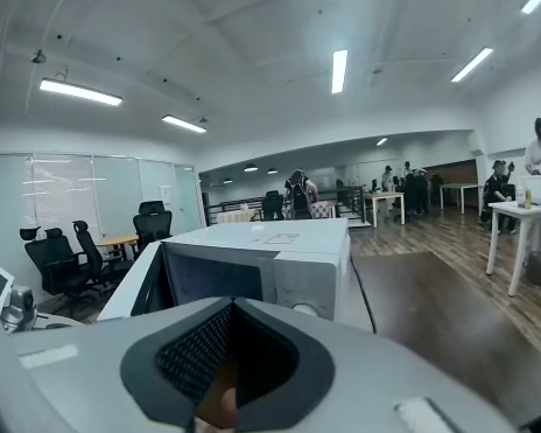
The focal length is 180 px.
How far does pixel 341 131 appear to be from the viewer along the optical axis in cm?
412.9

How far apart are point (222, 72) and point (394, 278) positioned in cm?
404.1

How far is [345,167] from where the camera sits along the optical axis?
5.722 m

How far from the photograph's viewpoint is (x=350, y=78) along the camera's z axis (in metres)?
3.356

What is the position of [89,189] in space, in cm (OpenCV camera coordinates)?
(-319.2, -48.8, 212.9)

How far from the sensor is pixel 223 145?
489.8cm

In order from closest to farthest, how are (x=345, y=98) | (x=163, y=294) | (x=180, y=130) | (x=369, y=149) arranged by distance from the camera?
1. (x=163, y=294)
2. (x=345, y=98)
3. (x=180, y=130)
4. (x=369, y=149)

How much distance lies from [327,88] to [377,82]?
121.3 centimetres

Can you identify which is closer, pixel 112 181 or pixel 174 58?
pixel 174 58

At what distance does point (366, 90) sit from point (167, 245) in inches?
210.56

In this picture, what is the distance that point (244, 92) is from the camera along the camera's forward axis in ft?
12.082

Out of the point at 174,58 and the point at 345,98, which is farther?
the point at 345,98

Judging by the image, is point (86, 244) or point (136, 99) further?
point (136, 99)

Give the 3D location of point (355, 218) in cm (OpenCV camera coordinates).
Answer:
(239.5, 6.8, 491.9)

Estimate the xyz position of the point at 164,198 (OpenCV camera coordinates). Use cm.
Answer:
(-265.3, -45.0, 394.6)

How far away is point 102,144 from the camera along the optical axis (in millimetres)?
2347

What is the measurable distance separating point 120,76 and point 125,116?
3.921ft

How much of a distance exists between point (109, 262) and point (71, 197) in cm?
168.9

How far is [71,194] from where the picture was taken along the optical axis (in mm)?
1817

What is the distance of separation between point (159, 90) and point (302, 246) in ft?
13.253

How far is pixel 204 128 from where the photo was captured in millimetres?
3674

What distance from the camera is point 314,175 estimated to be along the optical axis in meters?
5.959

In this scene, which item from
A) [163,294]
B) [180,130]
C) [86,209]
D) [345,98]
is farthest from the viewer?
[180,130]
